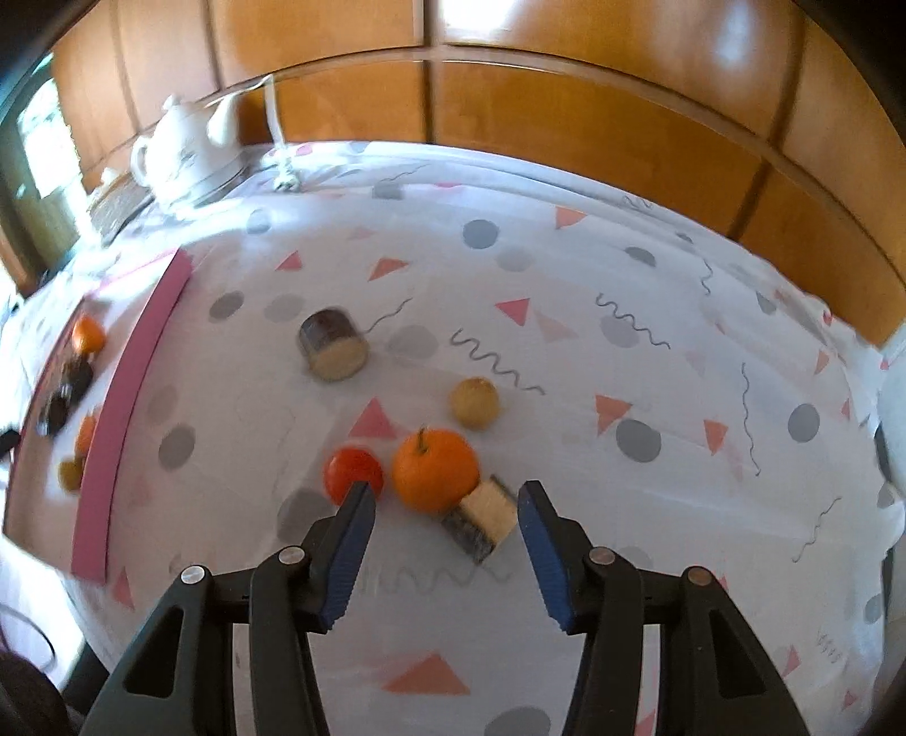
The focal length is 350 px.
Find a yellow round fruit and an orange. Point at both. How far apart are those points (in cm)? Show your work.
Yellow round fruit: at (474, 402), depth ≈ 17.5 cm
Orange: at (434, 470), depth ≈ 14.0 cm
Gap in the image plane ≈ 3.3 cm
Depth gap = 17.5 - 14.0 = 3.5 cm
Straight-line distance = √(gap in the image plane² + depth gap²) = √(3.3² + 3.5²) = 4.8 cm
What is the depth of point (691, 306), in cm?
22.9
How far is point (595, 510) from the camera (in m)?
0.160
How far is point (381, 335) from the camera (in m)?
0.219
